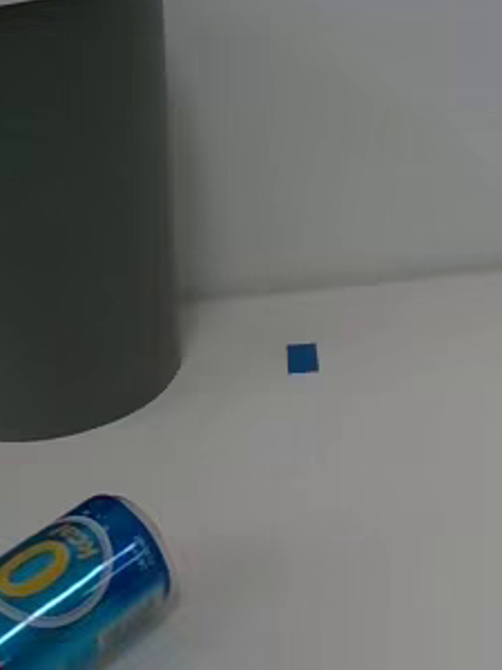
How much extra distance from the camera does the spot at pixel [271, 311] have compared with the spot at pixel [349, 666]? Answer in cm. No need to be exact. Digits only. 29
